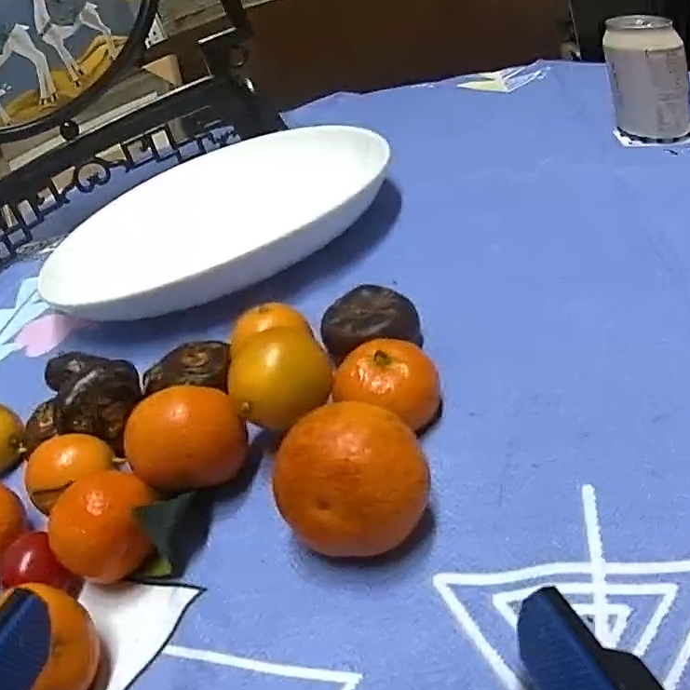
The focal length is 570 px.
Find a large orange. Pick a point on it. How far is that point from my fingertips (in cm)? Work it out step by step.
Where the fingertips would meet: pixel (287, 584), depth: about 12.9 cm
Large orange: pixel (352, 480), depth: about 14.9 cm
Forward = object depth - fingertip depth = 14.9 - 12.9 = 2.0 cm
Right of the fingertips: about 1.7 cm
Down from the fingertips: about -2.2 cm
Total distance = sqrt(forward^2 + right^2 + down^2) = sqrt(2.0^2 + 1.7^2 + (-2.2)^2) = 3.4 cm
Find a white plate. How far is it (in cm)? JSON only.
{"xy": [243, 211], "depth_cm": 40.0}
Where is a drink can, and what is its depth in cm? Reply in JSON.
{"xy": [642, 47], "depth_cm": 26.7}
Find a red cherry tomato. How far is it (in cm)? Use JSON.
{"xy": [31, 561], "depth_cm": 18.7}
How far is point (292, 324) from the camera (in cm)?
22.8
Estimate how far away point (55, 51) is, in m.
0.426
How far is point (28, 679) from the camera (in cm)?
9.7
